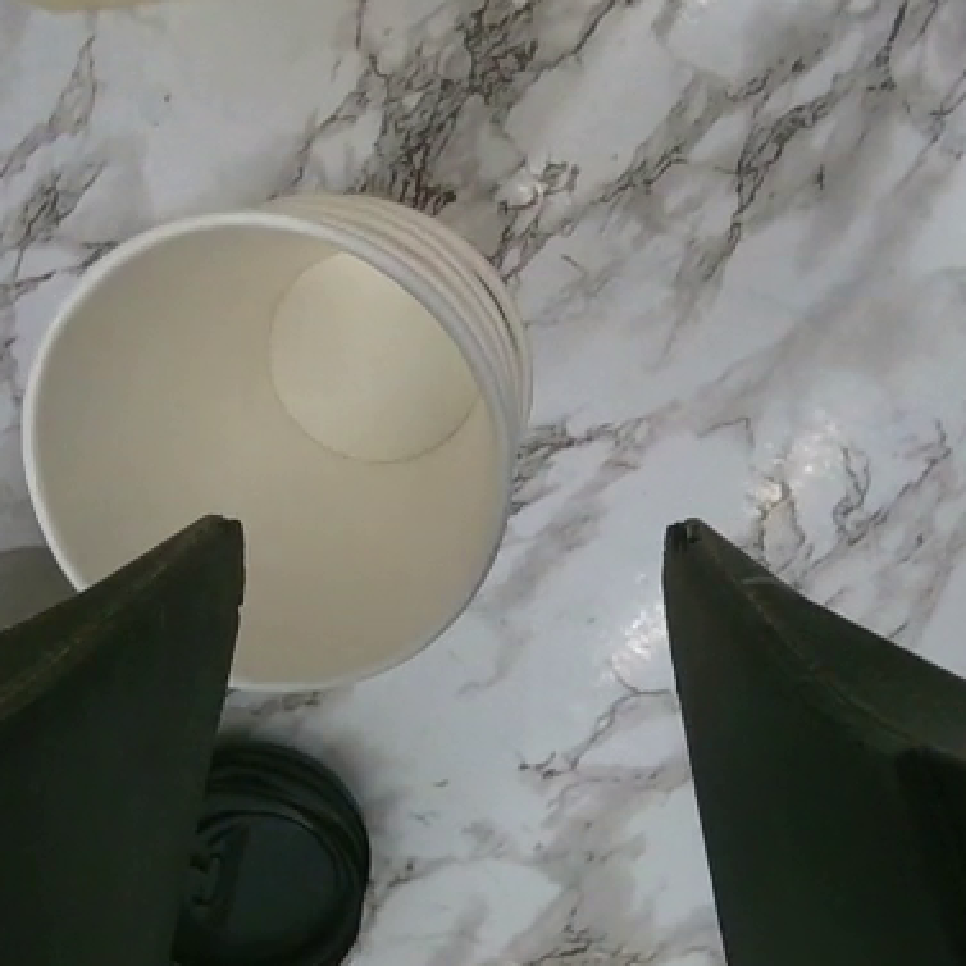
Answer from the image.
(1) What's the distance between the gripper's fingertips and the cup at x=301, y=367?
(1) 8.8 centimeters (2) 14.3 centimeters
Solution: 2
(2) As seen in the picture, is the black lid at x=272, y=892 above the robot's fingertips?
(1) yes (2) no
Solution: 2
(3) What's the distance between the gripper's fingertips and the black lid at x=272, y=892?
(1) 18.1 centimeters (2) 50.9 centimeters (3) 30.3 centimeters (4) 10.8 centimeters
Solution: 3
